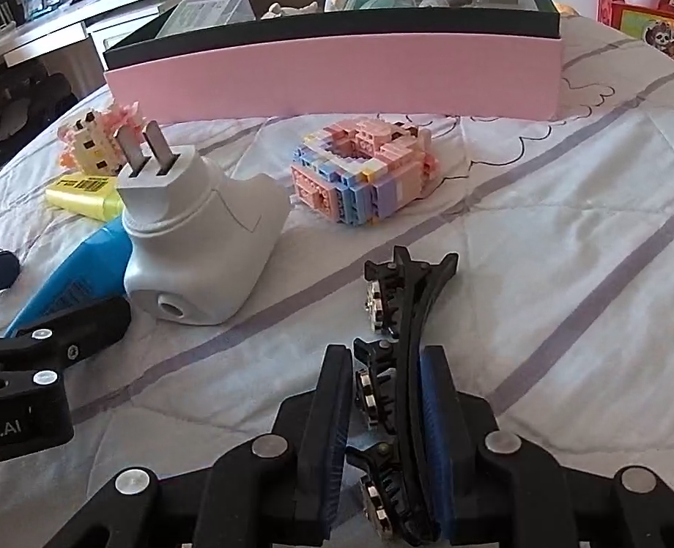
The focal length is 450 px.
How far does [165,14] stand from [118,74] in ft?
0.27

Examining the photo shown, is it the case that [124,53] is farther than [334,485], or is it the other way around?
[124,53]

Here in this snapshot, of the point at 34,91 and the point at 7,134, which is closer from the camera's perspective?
the point at 7,134

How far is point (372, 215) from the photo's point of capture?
0.17 meters

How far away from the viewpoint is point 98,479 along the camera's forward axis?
11.2cm

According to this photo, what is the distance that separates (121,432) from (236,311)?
56 mm

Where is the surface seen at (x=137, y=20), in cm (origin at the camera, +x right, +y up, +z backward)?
(-53.8, 64.1, -95.9)

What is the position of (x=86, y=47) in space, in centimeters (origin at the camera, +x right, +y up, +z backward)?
(-125.4, 106.1, -175.1)

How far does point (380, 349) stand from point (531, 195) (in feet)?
0.30

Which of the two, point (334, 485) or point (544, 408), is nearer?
point (334, 485)

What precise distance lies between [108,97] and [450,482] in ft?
1.24

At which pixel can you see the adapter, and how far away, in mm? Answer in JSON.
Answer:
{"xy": [199, 237], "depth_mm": 133}

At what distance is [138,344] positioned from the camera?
5.77 inches

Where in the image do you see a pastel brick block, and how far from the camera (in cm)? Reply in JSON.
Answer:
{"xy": [364, 171], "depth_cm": 16.0}

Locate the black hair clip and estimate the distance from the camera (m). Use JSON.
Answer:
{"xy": [401, 332], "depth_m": 0.122}

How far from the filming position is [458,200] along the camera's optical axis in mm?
169

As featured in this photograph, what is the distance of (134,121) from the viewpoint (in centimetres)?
22.2

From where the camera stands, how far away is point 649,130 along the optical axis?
0.18m

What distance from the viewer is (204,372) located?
0.444 ft

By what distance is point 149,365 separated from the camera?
0.459 feet

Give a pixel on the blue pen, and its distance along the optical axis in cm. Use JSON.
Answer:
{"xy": [75, 277], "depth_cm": 15.4}
